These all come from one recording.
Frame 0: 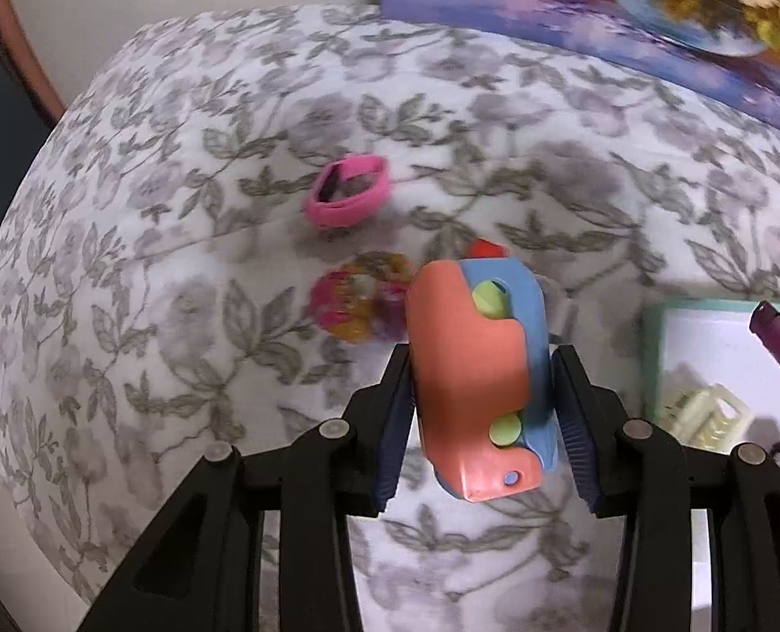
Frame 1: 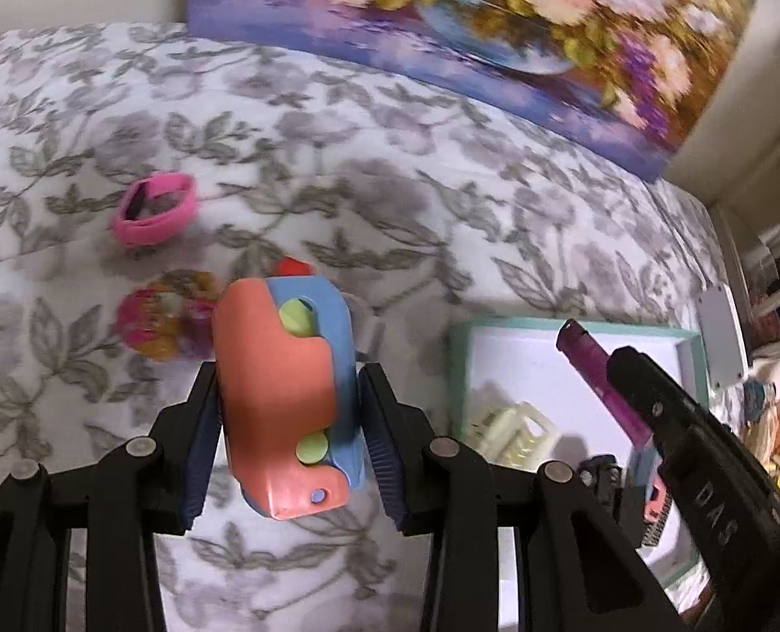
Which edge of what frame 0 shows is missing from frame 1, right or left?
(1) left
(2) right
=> 1
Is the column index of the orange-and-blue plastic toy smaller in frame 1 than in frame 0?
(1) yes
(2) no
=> 1
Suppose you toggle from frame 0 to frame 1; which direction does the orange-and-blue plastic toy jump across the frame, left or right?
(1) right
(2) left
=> 2
